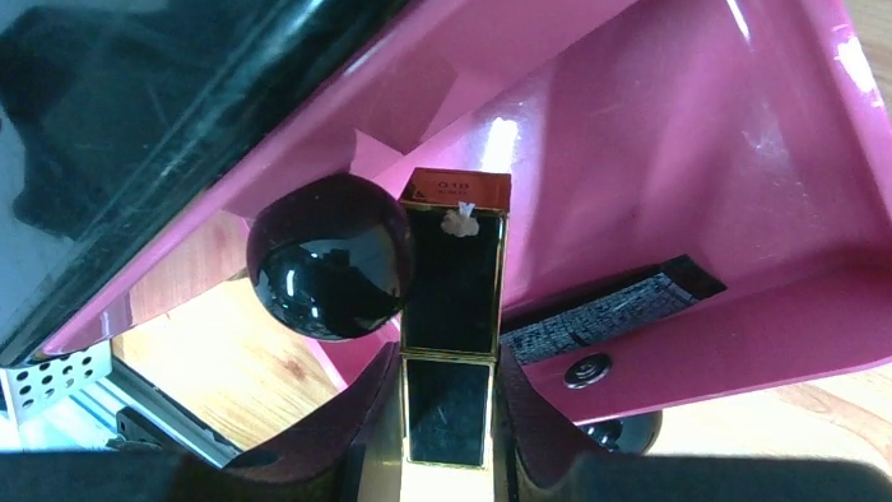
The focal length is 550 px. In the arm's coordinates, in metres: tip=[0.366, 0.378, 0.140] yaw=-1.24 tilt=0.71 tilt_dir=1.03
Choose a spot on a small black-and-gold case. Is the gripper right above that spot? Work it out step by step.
Small black-and-gold case: at (450, 312)
Where the gripper would land: (581, 249)
Gap right in the picture ≈ 0.012 m (as if seen from straight overhead; perspective puts the point's pixel left of the landing spot)
Gap up in the picture ≈ 0.022 m (as if seen from straight overhead; perspective puts the point's pixel below the landing spot)
Picture right, in the arm's axes = (cos(yaw), sin(yaw)) = (cos(-1.24), sin(-1.24)) = (0.325, -0.946)
Picture up, in the arm's axes = (-sin(yaw), cos(yaw)) = (0.946, 0.325)
Move = gap right · picture right + gap up · picture up = 0.012 · (0.325, -0.946) + 0.022 · (0.946, 0.325) = (0.025, -0.004) m
Goal = tip + move = (0.366, 0.378) + (0.025, -0.004) = (0.391, 0.374) m
Length of the move = √(0.025² + (-0.004)²) = 0.025 m
Lined up (within 0.02 m)? 0.025 ≥ 0.02, so no
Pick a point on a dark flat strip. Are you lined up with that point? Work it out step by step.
Dark flat strip: at (605, 312)
Where the gripper would land: (581, 249)
Gap right in the picture ≈ 0.034 m
Gap up in the picture ≈ 0.009 m (as if seen from straight overhead; perspective puts the point's pixel below the landing spot)
Picture right, in the arm's axes = (cos(yaw), sin(yaw)) = (cos(-1.24), sin(-1.24)) = (0.325, -0.946)
Picture up, in the arm's axes = (-sin(yaw), cos(yaw)) = (0.946, 0.325)
Move = gap right · picture right + gap up · picture up = 0.034 · (0.325, -0.946) + 0.009 · (0.946, 0.325) = (0.020, -0.029) m
Goal = tip + move = (0.366, 0.378) + (0.020, -0.029) = (0.386, 0.349) m
Length of the move = √(0.020² + (-0.029)²) = 0.035 m
Lined up (within 0.02 m)? 0.035 ≥ 0.02, so no
